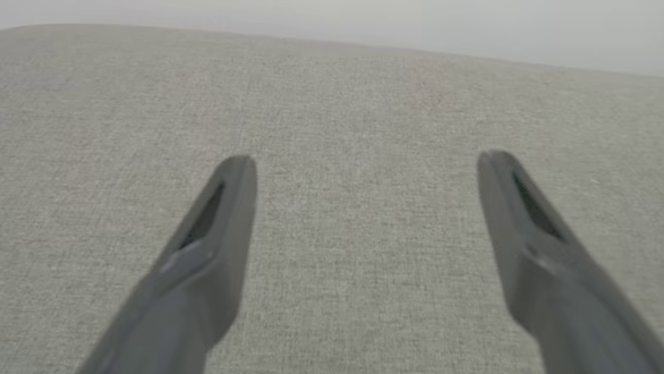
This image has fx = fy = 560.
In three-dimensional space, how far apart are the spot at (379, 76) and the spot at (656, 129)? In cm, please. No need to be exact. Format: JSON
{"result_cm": 19}
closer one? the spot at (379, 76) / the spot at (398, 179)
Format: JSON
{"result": "spot at (398, 179)"}
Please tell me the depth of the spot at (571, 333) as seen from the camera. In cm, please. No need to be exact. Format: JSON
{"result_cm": 7}
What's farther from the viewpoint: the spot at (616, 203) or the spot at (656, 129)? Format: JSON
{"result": "spot at (656, 129)"}
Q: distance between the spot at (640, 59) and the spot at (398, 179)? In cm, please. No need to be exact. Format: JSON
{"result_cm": 47}
